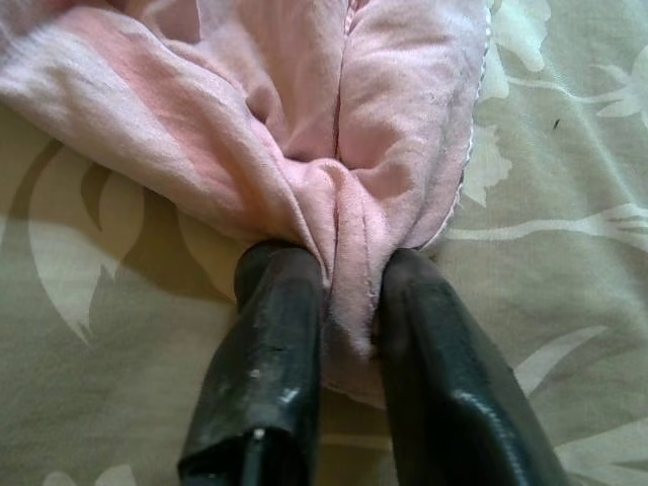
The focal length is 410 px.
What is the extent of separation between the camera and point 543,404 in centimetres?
11.4

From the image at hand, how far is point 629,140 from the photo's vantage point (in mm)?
140

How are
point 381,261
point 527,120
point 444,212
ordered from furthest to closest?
point 527,120 > point 444,212 > point 381,261

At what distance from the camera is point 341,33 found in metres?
0.113

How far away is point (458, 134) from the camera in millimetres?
116

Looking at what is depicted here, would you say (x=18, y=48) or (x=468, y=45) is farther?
(x=468, y=45)

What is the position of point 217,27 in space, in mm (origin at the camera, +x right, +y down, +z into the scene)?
(-29, -62, 117)

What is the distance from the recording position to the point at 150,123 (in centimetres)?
9.9

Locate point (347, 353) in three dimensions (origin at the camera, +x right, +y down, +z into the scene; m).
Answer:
(0.006, 0.025, 0.087)

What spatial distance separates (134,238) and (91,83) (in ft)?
0.128

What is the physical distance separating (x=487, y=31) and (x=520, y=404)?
12.0 cm

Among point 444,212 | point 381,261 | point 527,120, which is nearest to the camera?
point 381,261

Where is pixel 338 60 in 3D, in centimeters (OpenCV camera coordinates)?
(0.6, -4.9, 11.0)

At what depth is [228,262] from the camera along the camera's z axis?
0.103 meters

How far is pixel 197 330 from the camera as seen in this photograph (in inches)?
4.05

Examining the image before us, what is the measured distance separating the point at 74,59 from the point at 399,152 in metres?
0.083

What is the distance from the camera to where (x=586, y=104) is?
0.141m

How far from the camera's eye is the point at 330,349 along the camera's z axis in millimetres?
90

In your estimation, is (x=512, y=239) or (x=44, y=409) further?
(x=512, y=239)

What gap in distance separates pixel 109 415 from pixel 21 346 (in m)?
0.026

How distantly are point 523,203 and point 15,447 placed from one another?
14.9 centimetres

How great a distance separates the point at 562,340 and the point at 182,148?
0.118 metres
